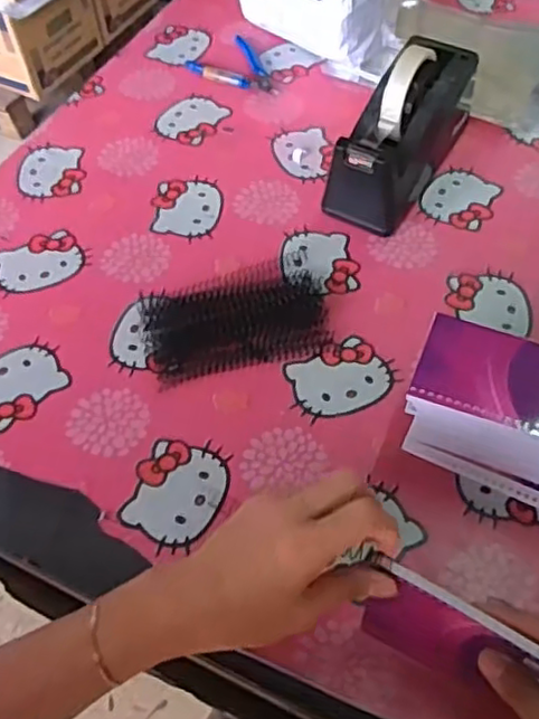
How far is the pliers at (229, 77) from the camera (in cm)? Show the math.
Opposite edges: (183, 64), (264, 65)
Real span across the view ≈ 9.6 cm
Span in the image = √((264 − 183)² + (65 − 64)²) = 81 px
Focal length ≈ 720 px
Depth = focal length × real span ÷ span in the image = 720 × 9.6 ÷ 81 = 85.3 cm
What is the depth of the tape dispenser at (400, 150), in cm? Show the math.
Opposite edges: (459, 48), (343, 222)
Real span across the view ≈ 20.6 cm
Span in the image = √((459 − 343)² + (222 − 48)²) = 209 px
Depth = focal length × real span ÷ span in the image = 720 × 20.6 ÷ 209 = 71.0 cm
